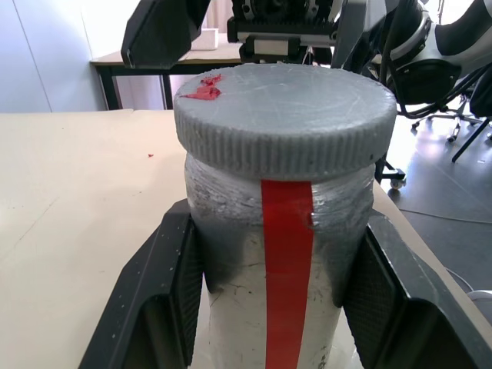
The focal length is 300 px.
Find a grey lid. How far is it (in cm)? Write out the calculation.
Pixel: (293, 122)
Edges: (176, 121), (393, 121)
Span in the image = 393 − 176 = 217 px
Physical span ≈ 4.4 cm
Depth = focal length × physical span ÷ span in the image = 300 × 4.4 ÷ 217 = 6.1 cm
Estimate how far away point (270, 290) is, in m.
0.068
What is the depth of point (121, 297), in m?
0.060
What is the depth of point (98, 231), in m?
0.285
